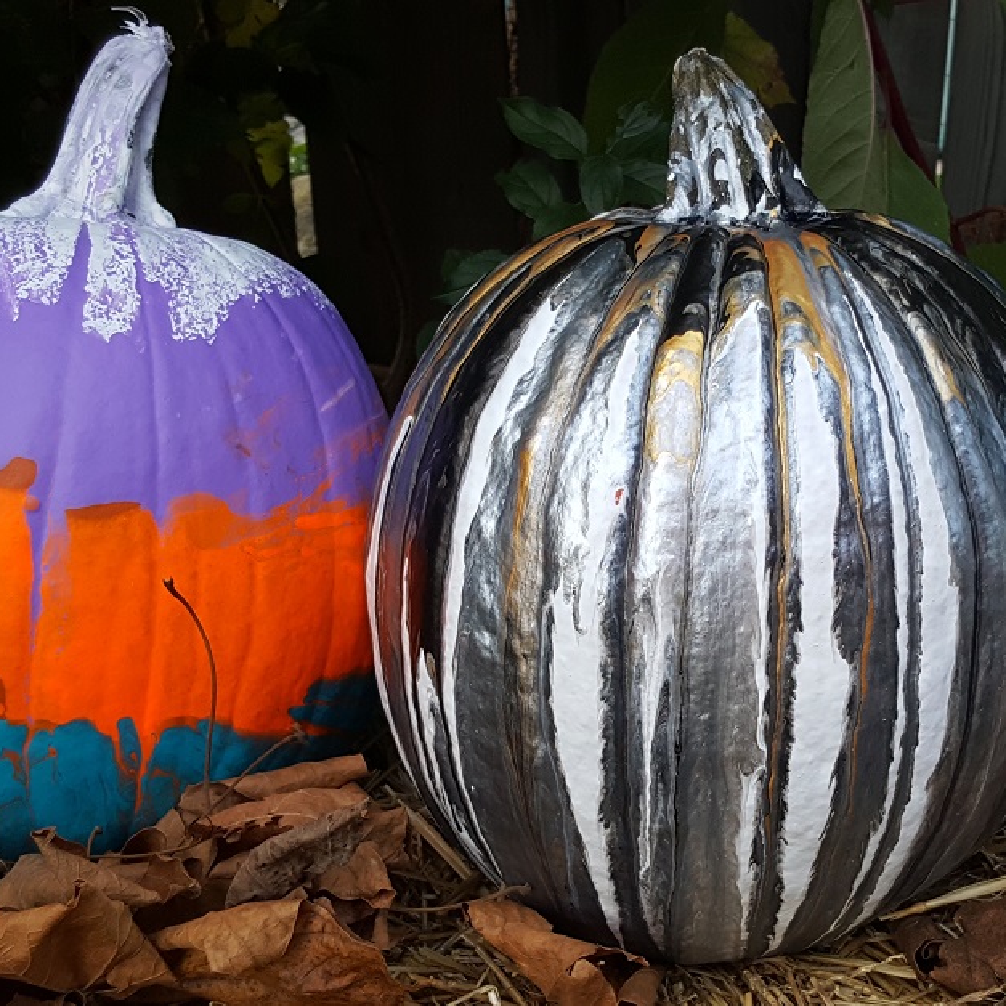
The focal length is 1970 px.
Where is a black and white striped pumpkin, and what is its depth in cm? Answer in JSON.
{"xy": [734, 557], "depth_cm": 69.3}
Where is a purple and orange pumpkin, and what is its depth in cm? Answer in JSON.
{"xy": [48, 506], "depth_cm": 76.4}
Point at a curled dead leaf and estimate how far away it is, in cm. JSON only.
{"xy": [47, 949], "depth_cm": 71.1}
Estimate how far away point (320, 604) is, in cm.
83.5
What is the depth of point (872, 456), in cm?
70.9
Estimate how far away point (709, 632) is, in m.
0.696
